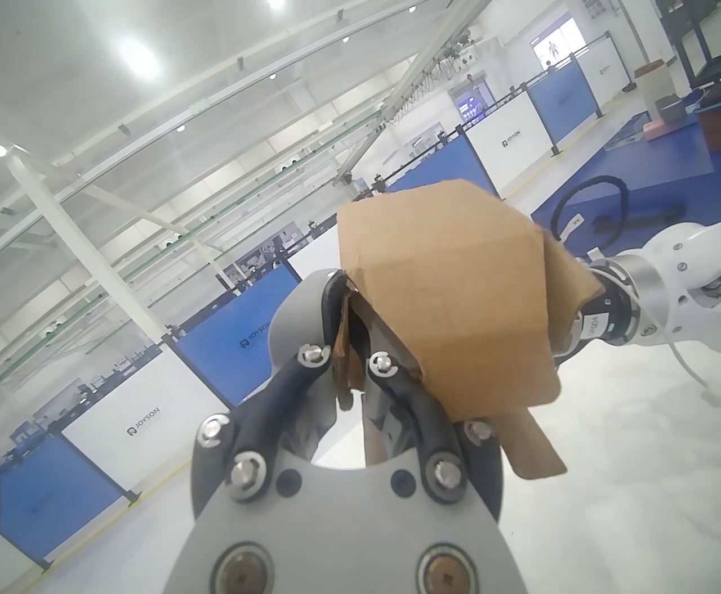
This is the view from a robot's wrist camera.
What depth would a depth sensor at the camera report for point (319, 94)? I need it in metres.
Around 4.86m.
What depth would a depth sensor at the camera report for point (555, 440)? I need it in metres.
Around 0.34m.
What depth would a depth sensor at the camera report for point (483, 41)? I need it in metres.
Around 4.90m.
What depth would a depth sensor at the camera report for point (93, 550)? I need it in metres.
Around 2.36m.
